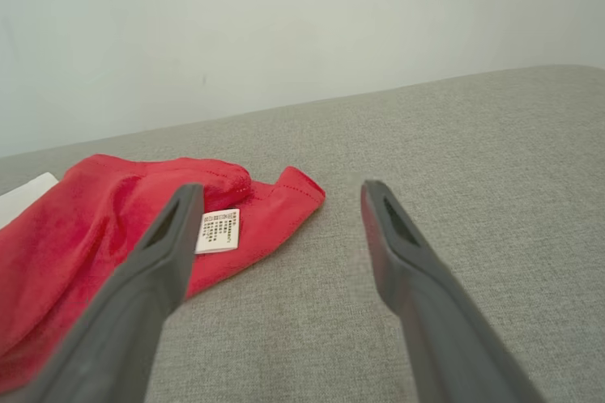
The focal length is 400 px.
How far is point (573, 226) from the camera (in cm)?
22.6
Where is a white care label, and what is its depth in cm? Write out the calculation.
Position in the image: (218, 235)
Endpoints: (217, 211), (217, 252)
Apparent span = 252 - 211 = 41 px
Physical span: about 2.6 cm
Distance from the camera = focal length * physical span / apparent span = 400 * 2.6 / 41 = 25.4 cm
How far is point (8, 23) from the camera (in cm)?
58.3
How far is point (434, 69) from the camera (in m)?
0.626
